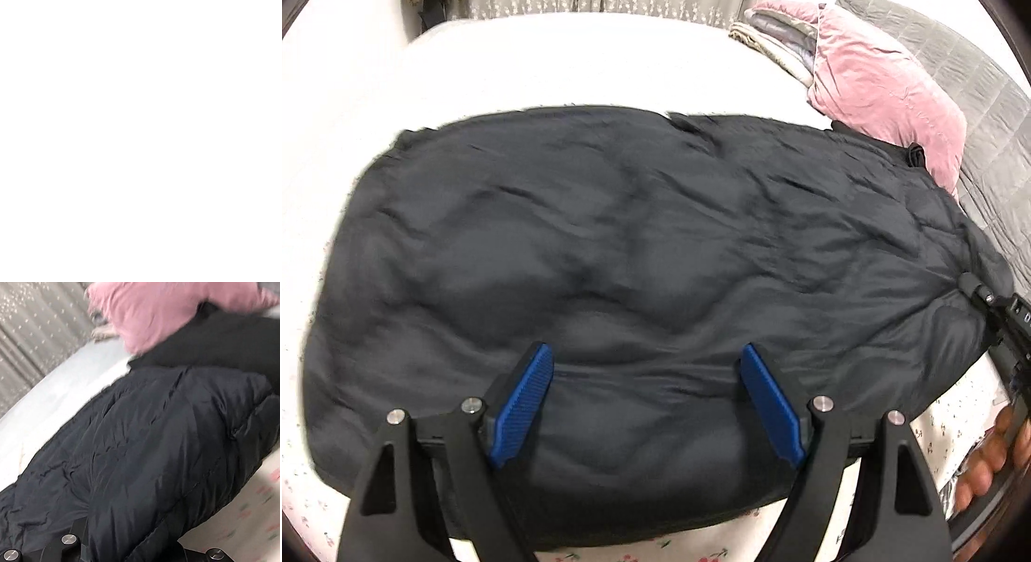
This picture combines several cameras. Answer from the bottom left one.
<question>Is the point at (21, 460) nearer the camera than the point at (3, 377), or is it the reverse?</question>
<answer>point at (21, 460)</answer>
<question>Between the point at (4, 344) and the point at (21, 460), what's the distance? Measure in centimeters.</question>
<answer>224.8</answer>
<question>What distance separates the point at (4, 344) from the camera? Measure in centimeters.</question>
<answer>191.6</answer>
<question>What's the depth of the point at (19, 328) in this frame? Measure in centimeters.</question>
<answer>196.8</answer>
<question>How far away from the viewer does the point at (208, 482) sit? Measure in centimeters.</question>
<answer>7.5</answer>
